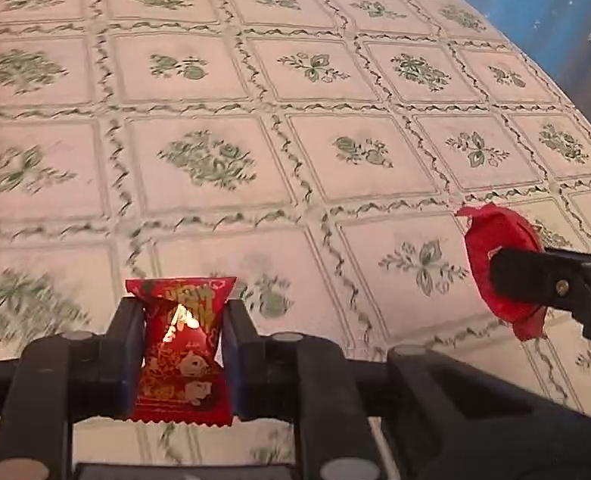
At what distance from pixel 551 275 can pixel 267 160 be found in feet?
0.594

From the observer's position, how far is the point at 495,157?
39.0cm

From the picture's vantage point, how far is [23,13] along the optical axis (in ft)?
1.122

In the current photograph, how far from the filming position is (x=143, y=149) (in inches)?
11.82

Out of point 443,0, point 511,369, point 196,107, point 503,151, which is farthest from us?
point 443,0

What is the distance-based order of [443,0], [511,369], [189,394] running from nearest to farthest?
[189,394] → [511,369] → [443,0]

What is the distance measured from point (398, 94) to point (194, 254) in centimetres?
22.1

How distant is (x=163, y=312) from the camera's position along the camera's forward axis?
0.142 m

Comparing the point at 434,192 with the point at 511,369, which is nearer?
the point at 511,369

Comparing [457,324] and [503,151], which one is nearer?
[457,324]

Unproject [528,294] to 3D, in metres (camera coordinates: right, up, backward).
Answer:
(0.088, -0.022, -0.200)

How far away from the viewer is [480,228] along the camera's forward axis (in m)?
0.226

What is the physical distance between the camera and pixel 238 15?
40.8cm

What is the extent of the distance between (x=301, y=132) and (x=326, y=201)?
56 mm

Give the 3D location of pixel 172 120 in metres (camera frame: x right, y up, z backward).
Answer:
(-0.071, 0.070, -0.321)

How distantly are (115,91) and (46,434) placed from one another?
293mm

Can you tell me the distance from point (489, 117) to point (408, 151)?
0.108m

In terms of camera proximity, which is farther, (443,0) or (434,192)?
(443,0)

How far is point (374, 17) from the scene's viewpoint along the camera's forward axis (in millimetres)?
468

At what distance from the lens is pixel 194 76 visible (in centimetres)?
35.2

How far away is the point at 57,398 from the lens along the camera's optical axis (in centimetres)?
7.5

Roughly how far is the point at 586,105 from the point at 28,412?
1.313 m

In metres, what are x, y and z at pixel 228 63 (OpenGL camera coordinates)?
(-0.044, 0.120, -0.371)
